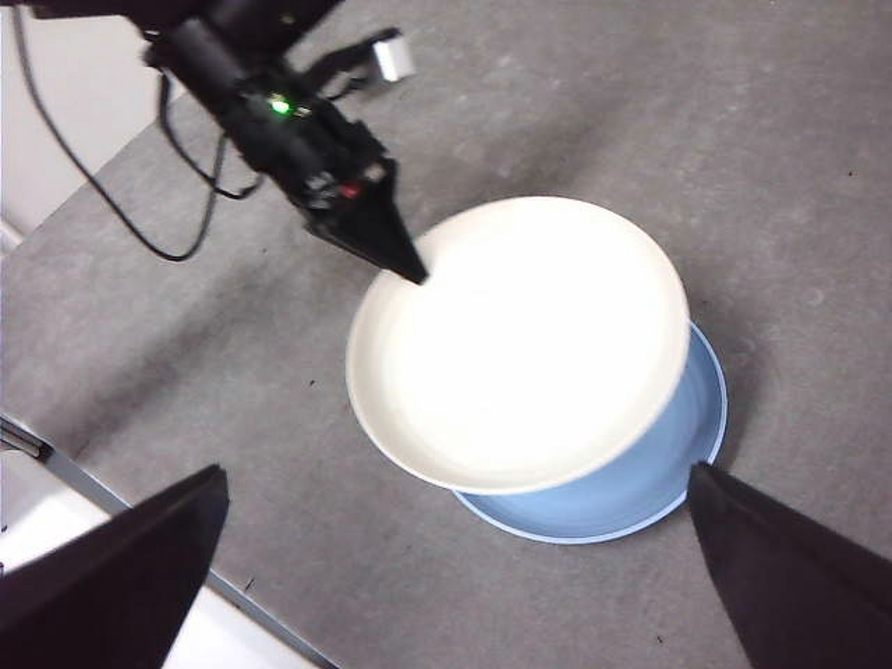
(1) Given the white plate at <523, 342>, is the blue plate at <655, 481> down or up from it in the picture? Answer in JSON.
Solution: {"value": "down"}
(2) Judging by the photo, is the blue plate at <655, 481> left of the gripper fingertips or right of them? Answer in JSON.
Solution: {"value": "right"}
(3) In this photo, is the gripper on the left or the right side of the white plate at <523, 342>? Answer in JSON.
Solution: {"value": "left"}
